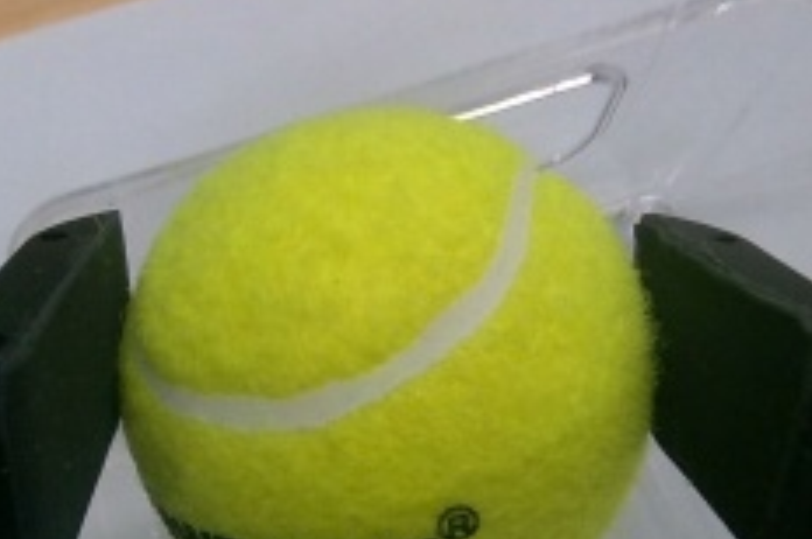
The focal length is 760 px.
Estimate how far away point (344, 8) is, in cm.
24.1
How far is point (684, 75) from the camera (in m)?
0.22
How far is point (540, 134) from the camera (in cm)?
21.4
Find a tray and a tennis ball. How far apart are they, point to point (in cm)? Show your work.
Tray: pixel (733, 113), depth ≈ 21.4 cm
Tennis ball: pixel (386, 372), depth ≈ 6.4 cm
Difference across the image ≈ 12.8 cm
Depth difference = 21.4 - 6.4 = 15.0 cm
Total distance = sqrt(difference across the image^2 + depth difference^2) = sqrt(12.8^2 + 15.0^2) = 19.7 cm
